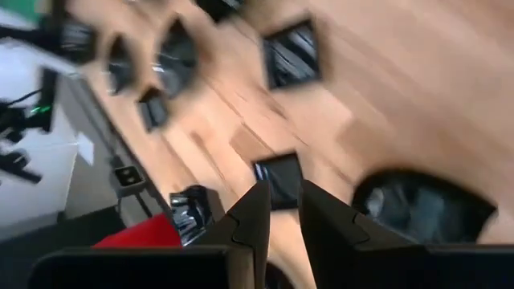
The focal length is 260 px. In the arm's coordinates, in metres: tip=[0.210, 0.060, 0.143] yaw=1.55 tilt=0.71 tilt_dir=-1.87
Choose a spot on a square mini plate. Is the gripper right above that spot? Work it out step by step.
Square mini plate: pixel (277, 169)
Going straight down, the gripper lands at: (388, 143)
Error right in the picture: about -0.109 m
Error up in the picture: about -0.040 m
Picture right, in the arm's axes = (cos(yaw), sin(yaw)) = (cos(1.55), sin(1.55)) = (0.021, 1.000)
Picture up, in the arm's axes = (-sin(yaw), cos(yaw)) = (-1.000, 0.021)
Move = error right * picture right + error up * picture up = -0.109 * (0.021, 1.000) + (-0.040) * (-1.000, 0.021) = (0.038, -0.110) m
Goal = tip + move = (0.210, 0.060) + (0.038, -0.110) = (0.248, -0.050) m
Length of the move = sqrt(0.038^2 + (-0.110)^2) = 0.116 m
Lined up (within 0.02 m)? 0.116 >= 0.02, so no
